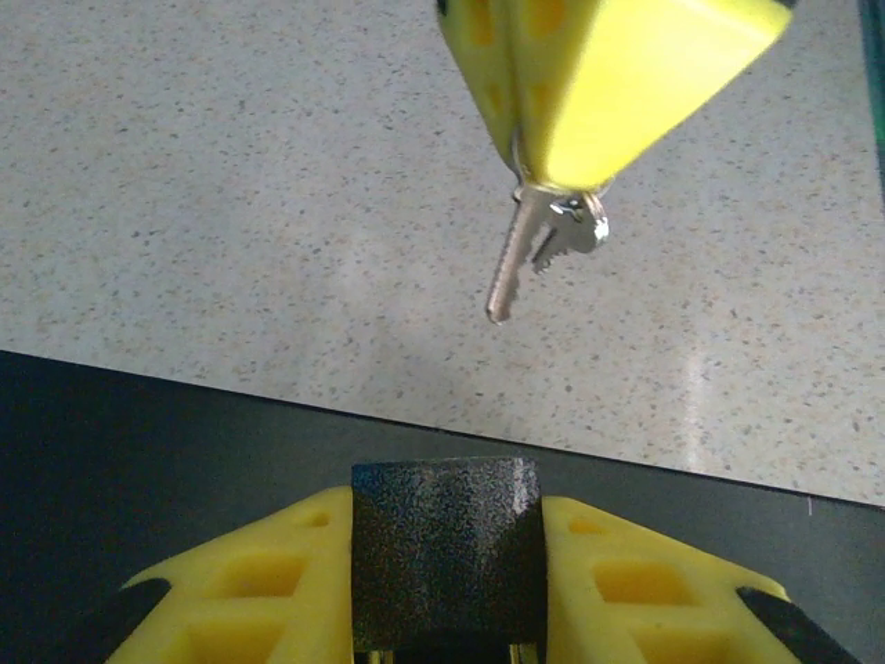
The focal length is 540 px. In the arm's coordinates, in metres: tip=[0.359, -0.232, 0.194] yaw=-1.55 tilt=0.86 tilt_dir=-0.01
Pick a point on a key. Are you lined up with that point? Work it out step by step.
Key: pixel (510, 260)
Going straight down, the gripper lands at: (449, 529)
Error right in the picture ≈ 0.009 m
Error up in the picture ≈ 0.042 m
Picture right, in the arm's axes = (cos(yaw), sin(yaw)) = (cos(-1.55), sin(-1.55)) = (0.021, -1.000)
Picture up, in the arm's axes = (-sin(yaw), cos(yaw)) = (1.000, 0.021)
Move = error right × picture right + error up × picture up = 0.009 × (0.021, -1.000) + 0.042 × (1.000, 0.021) = (0.042, -0.008) m
New position = tip + move = (0.359, -0.232) + (0.042, -0.008) = (0.401, -0.240) m
Length of the move = √(0.042² + (-0.008)²) = 0.043 m
Lined up (within 0.02 m)? 0.043 ≥ 0.02, so no
